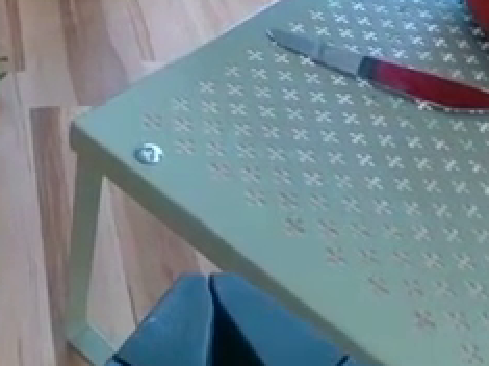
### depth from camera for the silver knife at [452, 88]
29.6 cm.

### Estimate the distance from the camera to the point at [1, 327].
33.8 cm.

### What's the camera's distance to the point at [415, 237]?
23.5 cm.

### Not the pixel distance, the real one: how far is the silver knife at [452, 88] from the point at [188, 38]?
29.1 cm.

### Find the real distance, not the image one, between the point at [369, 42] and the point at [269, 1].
31.5 cm.

